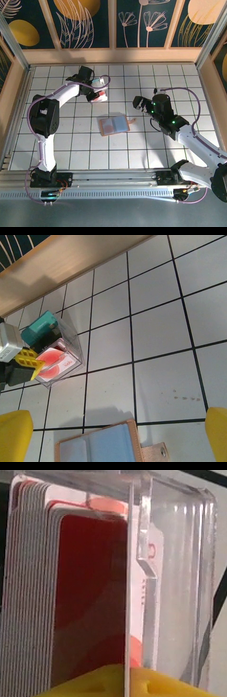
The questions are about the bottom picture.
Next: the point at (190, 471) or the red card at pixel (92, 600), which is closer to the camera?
the red card at pixel (92, 600)

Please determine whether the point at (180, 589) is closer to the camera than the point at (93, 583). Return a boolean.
false

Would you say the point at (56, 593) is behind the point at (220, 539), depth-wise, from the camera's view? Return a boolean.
false

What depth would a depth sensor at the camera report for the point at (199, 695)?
8 centimetres

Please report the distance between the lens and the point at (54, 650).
10 centimetres

